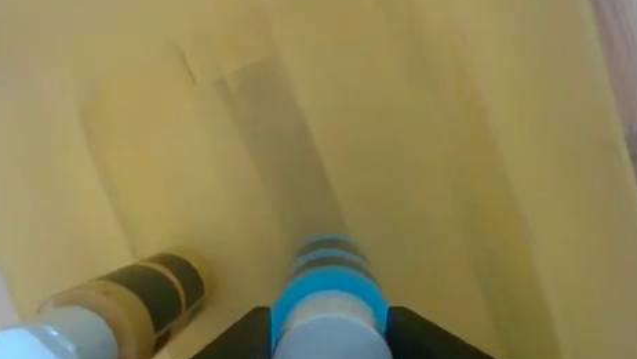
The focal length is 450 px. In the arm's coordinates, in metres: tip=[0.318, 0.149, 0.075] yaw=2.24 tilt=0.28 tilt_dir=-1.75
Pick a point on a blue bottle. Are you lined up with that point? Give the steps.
Blue bottle: at (328, 337)
Where the gripper would land: (337, 321)
Offset right in the picture ≈ 0.000 m
Offset up in the picture ≈ 0.001 m
Picture right, in the arm's axes = (cos(yaw), sin(yaw)) = (cos(2.24), sin(2.24)) = (-0.620, 0.784)
Picture up, in the arm's axes = (-sin(yaw), cos(yaw)) = (-0.784, -0.620)
Move = offset right · picture right + offset up · picture up = 0.000 · (-0.620, 0.784) + 0.001 · (-0.784, -0.620) = (-0.001, -0.001) m
Goal = tip + move = (0.318, 0.149) + (-0.001, -0.001) = (0.317, 0.148) m
Distance to move = √((-0.001)² + (-0.001)²) = 0.001 m
Lined up (within 0.02 m)? 0.001 < 0.02, so yes
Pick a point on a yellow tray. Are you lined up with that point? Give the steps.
Yellow tray: at (514, 198)
Where the gripper would land: (337, 321)
Offset right in the picture ≈ 0.063 m
Offset up in the picture ≈ 0.027 m
Picture right, in the arm's axes = (cos(yaw), sin(yaw)) = (cos(2.24), sin(2.24)) = (-0.620, 0.784)
Picture up, in the arm's axes = (-sin(yaw), cos(yaw)) = (-0.784, -0.620)
Move = offset right · picture right + offset up · picture up = 0.063 · (-0.620, 0.784) + 0.027 · (-0.784, -0.620) = (-0.060, 0.033) m
Goal = tip + move = (0.318, 0.149) + (-0.060, 0.033) = (0.258, 0.182) m
Distance to move = √((-0.060)² + 0.033²) = 0.068 m
Lined up (within 0.02 m)? 0.068 ≥ 0.02, so no
